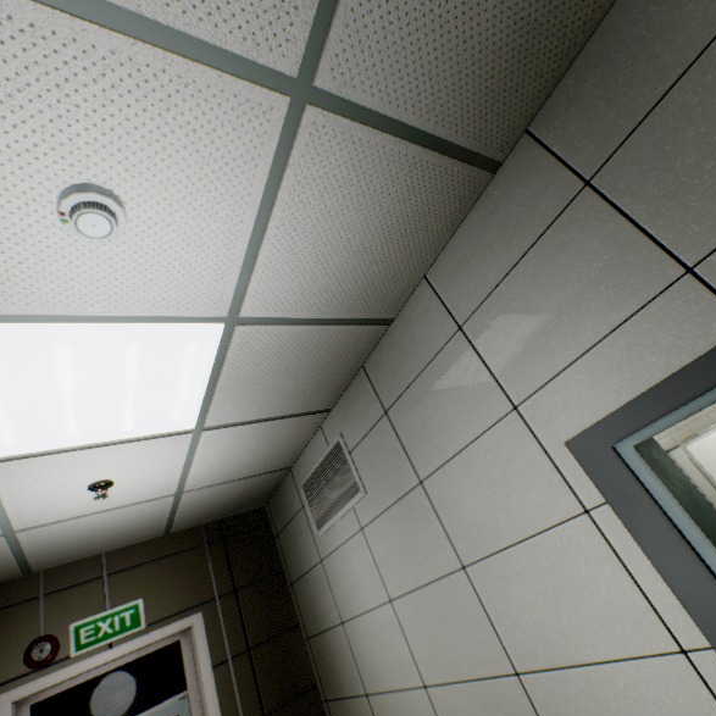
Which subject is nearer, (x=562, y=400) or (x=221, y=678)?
(x=562, y=400)

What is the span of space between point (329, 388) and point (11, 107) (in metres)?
2.07

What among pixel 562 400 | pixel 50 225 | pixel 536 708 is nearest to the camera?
pixel 50 225

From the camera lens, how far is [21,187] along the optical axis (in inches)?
43.5

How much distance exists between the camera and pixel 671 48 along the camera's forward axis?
123 centimetres

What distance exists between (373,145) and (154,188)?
752 mm

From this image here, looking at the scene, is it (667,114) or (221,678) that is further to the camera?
(221,678)

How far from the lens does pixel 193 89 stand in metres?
1.08

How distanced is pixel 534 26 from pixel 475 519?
205 centimetres

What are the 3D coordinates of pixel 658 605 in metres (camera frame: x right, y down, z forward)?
(1.05, 0.87, 1.33)

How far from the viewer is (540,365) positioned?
5.39 feet

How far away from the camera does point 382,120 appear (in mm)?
1365

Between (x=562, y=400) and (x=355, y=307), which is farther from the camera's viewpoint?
(x=355, y=307)

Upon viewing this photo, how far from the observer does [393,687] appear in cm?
261

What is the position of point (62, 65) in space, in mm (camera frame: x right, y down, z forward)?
(-692, -688, 944)

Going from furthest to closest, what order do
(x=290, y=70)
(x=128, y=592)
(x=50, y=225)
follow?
(x=128, y=592) → (x=50, y=225) → (x=290, y=70)

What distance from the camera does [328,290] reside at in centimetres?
194

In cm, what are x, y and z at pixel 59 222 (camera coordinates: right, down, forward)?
(-90, -41, 121)

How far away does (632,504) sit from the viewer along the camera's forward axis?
1.36 metres

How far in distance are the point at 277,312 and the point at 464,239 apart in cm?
100

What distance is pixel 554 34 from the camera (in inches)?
53.0

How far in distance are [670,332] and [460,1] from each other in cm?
122

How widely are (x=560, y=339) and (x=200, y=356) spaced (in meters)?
1.65
